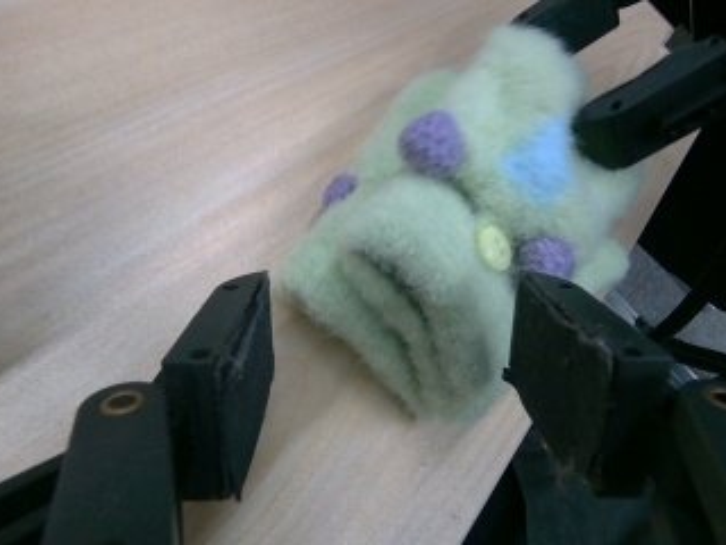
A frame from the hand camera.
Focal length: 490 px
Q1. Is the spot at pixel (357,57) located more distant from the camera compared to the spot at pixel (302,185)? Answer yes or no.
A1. Yes

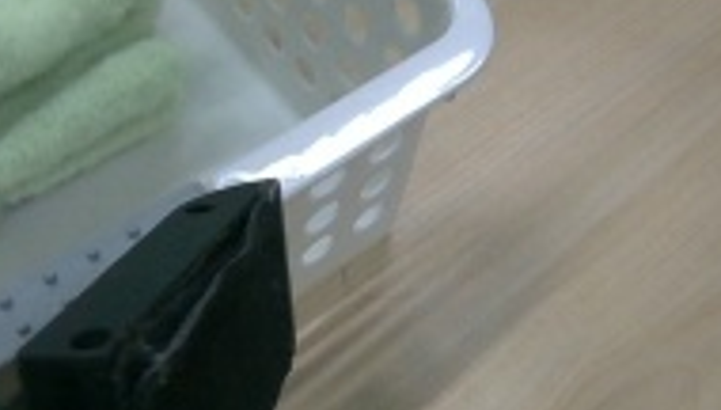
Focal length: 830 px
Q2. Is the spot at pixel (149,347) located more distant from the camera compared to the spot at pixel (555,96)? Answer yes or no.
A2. No

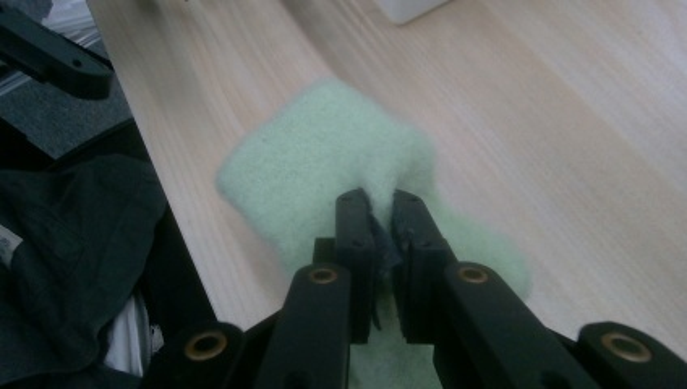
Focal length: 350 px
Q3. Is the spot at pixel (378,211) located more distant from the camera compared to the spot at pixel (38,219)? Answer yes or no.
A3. No

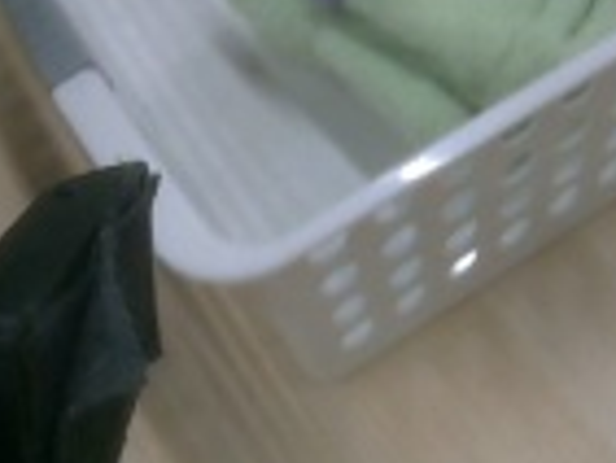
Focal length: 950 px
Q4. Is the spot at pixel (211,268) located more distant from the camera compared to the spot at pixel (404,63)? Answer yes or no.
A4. No

